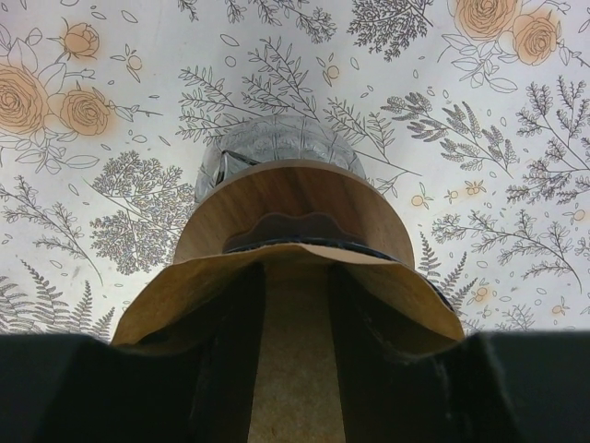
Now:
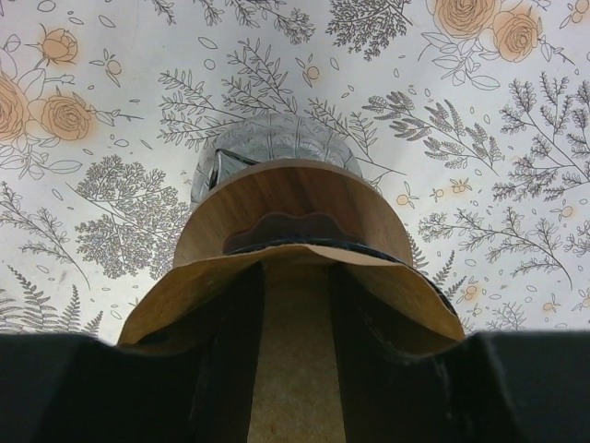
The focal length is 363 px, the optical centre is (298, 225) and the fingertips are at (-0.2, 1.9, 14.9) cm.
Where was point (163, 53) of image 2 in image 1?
[184, 50]
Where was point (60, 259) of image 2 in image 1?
[74, 255]
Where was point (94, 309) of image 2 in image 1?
[106, 305]
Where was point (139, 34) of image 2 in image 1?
[161, 30]
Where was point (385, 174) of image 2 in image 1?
[401, 175]
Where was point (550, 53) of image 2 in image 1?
[568, 57]
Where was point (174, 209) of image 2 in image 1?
[190, 206]
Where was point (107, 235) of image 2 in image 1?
[121, 231]
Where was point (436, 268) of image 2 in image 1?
[448, 269]
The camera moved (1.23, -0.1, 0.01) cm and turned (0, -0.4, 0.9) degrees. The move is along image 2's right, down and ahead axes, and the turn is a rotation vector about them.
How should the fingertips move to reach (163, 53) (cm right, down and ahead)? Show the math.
Match in image 1: (184, 50)
Lens distortion: small
Without the rotation = (184, 50) rotated by (0, 0.4, -0.9) degrees = (184, 52)
Parallax in x = 184 - 163 = 21 px
Pixels from centre = 184 - 298 = -114 px
Depth = (focal length · move right - pixels from centre · move ahead) / parallax = (363 · 1.23 - (-114) · 0.01) / 21 = (446.49 - (-1.14)) / 21 = 447.63 / 21 = 21.3 cm
Right of the camera = (x - centre x) · depth / focal length = (163 - 298) · 21.3 / 363 = -7.9 cm
Down from the camera = (y - centre y) · depth / focal length = (53 - 225) · 21.3 / 363 = -10.1 cm
Offset = (right, down, depth) - fingertips = (-7.9, -10.1, 21.3) - (-0.2, 1.9, 14.9) = (-7.7, -12.0, 6.4) cm
If I closed now, would that point be between the fingertips? no
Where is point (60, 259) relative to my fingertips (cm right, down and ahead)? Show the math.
Match in image 1: (74, 255)
Lens distortion: small
Without the rotation = (74, 255) rotated by (0, 0.4, -0.9) degrees = (78, 258)
Parallax in x = 78 - 60 = 18 px
Pixels from centre = 78 - 298 = -220 px
Depth = (focal length · move right - pixels from centre · move ahead) / parallax = (363 · 1.23 - (-220) · 0.01) / 18 = (446.49 - (-2.2)) / 18 = 448.69 / 18 = 24.9 cm
Right of the camera ≈ -16.6 cm
Down from the camera ≈ 2.4 cm
Offset = (right, down, depth) - fingertips = (-16.6, 2.4, 24.9) - (-0.2, 1.9, 14.9) = (-16.4, 0.5, 10.0) cm
If I closed now, would that point be between the fingertips? no
